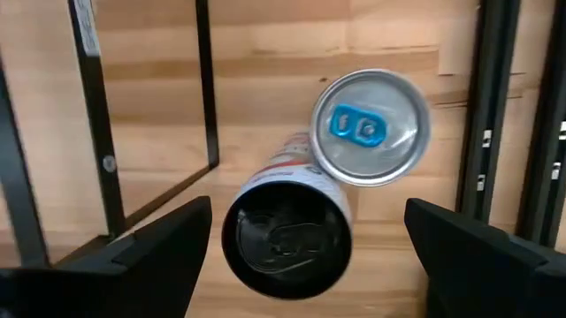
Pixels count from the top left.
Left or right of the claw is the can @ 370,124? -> Right.
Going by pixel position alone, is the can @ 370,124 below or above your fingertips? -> Above.
